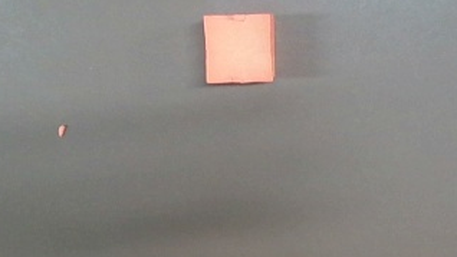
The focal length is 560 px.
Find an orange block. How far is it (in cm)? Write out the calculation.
Location: (239, 39)
Edge pixels: (206, 48), (273, 48)
Size in pixels = 273 - 206 = 67 px
Physical size: about 6.2 cm
Depth = focal length * physical size / size in pixels = 560 * 6.2 / 67 = 51.8 cm
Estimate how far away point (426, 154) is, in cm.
59.4
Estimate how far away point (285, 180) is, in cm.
60.6
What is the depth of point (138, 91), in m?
0.578
